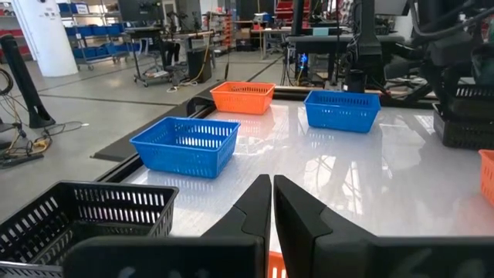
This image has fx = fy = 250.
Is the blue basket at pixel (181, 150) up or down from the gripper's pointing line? Down.
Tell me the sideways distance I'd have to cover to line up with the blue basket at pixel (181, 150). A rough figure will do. 14 centimeters left.
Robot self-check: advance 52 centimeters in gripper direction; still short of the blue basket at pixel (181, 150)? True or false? False.
